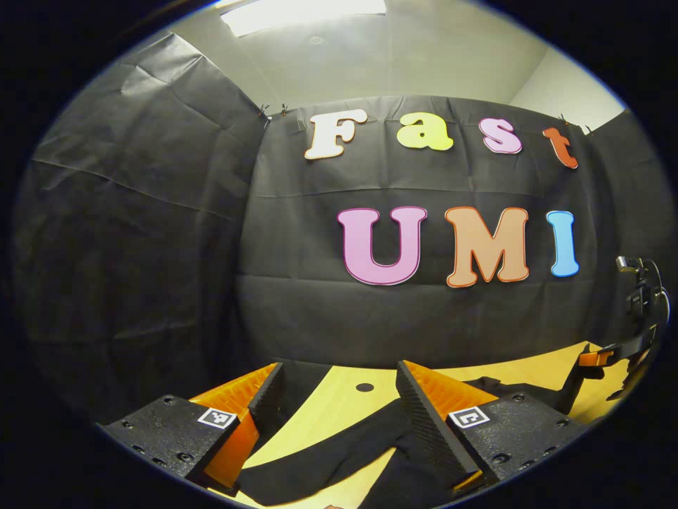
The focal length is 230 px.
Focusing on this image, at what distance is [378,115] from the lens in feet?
2.742

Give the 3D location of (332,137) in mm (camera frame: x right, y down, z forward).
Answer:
(-30, -607, 897)

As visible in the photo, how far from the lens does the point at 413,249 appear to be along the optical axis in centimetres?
73.6

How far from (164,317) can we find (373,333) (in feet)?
2.236

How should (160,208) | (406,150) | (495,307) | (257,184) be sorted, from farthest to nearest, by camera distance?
(257,184), (406,150), (495,307), (160,208)

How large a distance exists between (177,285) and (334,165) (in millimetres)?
776

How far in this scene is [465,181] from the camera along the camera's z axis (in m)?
0.696

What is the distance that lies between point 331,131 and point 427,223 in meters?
0.657

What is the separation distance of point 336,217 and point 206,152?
0.576 metres

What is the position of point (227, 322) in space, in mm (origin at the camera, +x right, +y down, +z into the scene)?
(-447, 308, 781)

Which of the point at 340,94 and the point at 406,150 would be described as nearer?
the point at 406,150

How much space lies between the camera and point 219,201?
0.748m

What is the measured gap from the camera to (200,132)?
22.02 inches

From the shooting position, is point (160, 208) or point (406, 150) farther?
point (406, 150)

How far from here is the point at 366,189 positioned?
82.0 centimetres

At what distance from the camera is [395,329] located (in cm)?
72.0

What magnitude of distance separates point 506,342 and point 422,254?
0.514m

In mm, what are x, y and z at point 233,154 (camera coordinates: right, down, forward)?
(-452, -486, 793)

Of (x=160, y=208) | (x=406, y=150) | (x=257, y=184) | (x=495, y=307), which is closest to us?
(x=160, y=208)

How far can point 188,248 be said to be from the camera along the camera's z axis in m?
0.594

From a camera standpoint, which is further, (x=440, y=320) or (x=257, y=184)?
(x=257, y=184)

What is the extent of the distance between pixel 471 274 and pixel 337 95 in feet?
4.407

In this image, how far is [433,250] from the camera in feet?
2.339
